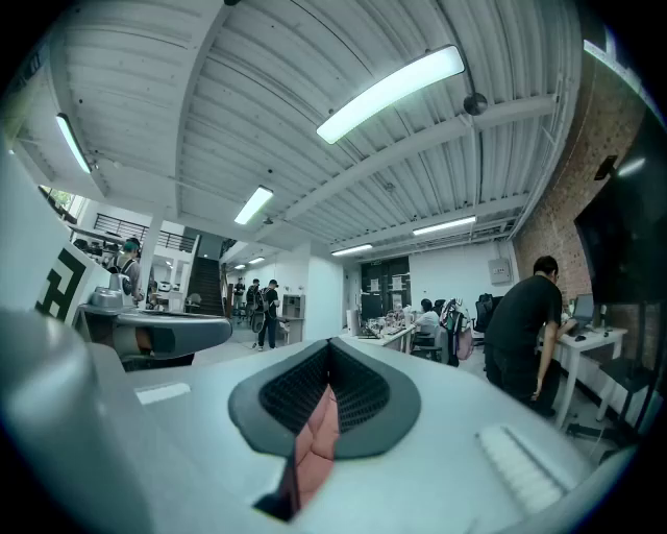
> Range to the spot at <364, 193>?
Approximately 2.48 meters
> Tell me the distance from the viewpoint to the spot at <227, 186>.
Approximately 2.14 meters
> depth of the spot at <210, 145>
Approximately 1.37 meters
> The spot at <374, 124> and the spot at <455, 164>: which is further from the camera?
The spot at <455, 164>
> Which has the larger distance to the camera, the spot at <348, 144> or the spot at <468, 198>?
The spot at <468, 198>
